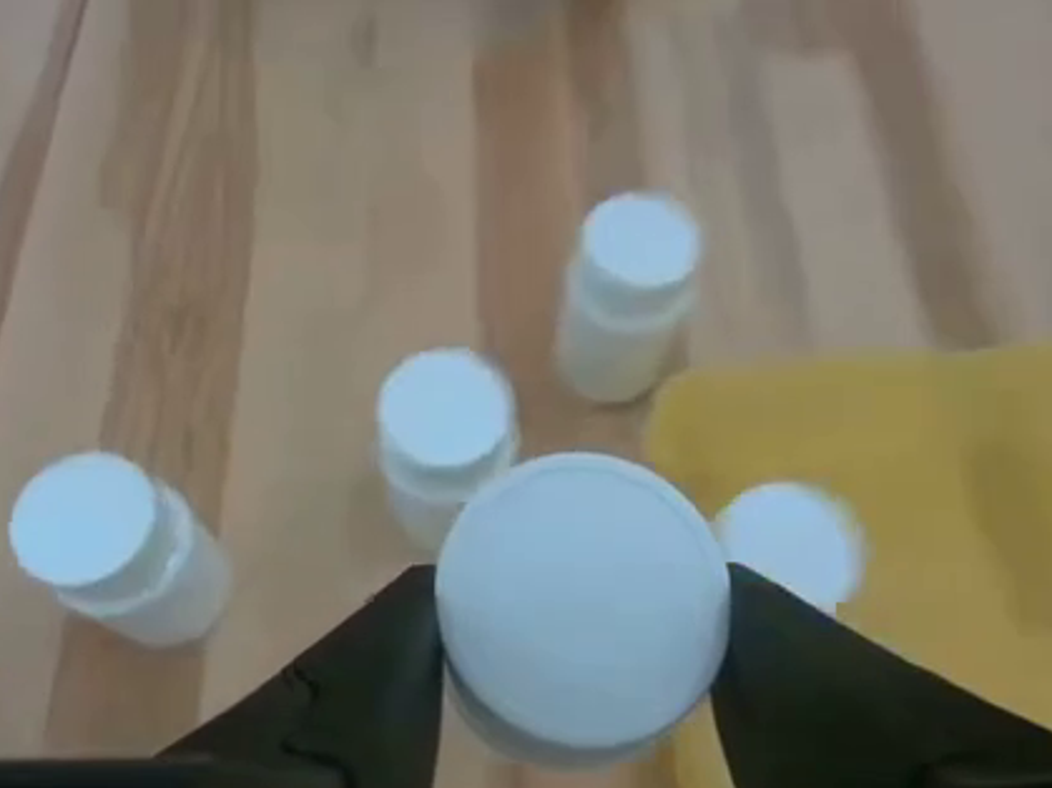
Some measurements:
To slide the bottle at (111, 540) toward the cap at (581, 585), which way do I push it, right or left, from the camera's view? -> right
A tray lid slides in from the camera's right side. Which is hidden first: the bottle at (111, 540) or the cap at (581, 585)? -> the cap
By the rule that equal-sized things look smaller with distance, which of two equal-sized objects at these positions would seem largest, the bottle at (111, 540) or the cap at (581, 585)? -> the cap
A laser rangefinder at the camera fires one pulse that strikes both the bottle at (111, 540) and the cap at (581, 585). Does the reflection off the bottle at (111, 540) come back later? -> yes
